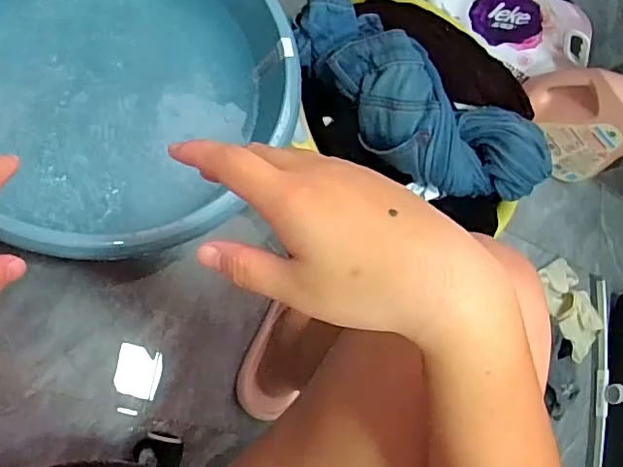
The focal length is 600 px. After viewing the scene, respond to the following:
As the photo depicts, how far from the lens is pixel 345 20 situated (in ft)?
2.35

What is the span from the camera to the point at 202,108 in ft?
2.42

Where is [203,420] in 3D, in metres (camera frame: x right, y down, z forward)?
(-0.134, 0.238, 0.730)

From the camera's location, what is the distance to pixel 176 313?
0.75m

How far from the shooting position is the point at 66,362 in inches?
26.83

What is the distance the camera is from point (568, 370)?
0.97m

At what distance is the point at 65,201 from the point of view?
63.0cm

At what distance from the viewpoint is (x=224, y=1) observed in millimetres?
788

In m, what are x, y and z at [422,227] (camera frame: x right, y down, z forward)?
(0.049, -0.004, 0.256)

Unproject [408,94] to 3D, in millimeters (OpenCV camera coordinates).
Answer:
(121, -159, 680)

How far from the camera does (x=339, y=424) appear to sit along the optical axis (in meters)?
0.37

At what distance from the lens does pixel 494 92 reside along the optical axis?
76.0 centimetres
